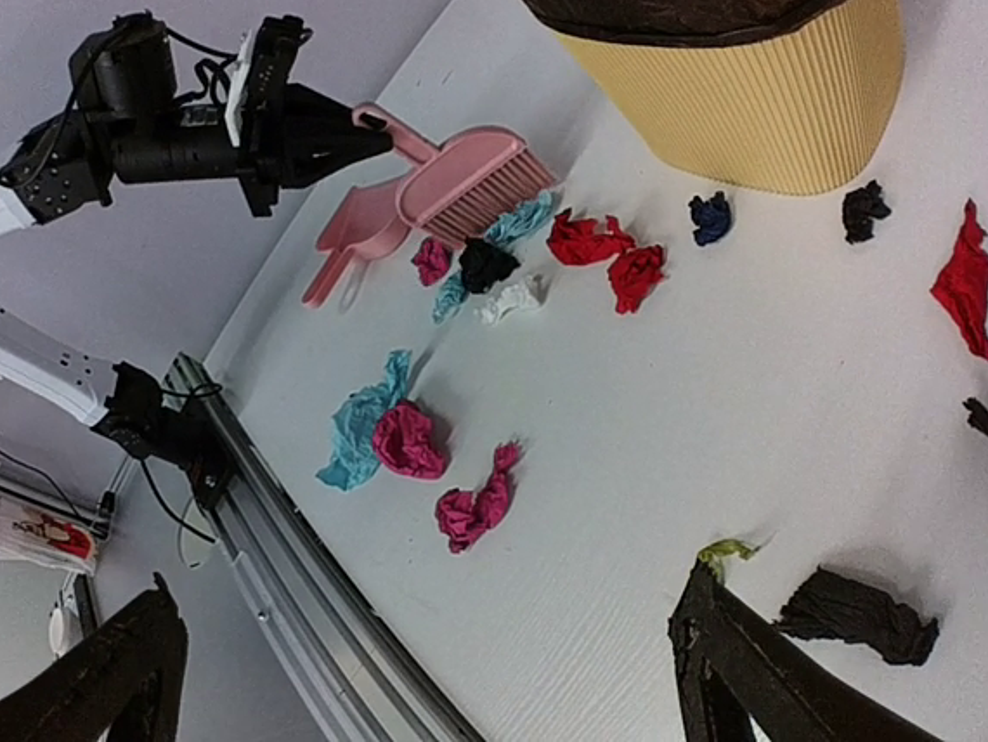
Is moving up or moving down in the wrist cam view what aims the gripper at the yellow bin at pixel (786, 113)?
up
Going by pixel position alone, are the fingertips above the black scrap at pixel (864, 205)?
no
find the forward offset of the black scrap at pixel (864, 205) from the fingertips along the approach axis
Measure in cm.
23.3
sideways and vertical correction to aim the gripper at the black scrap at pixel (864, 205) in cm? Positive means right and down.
[+27.0, -2.4]
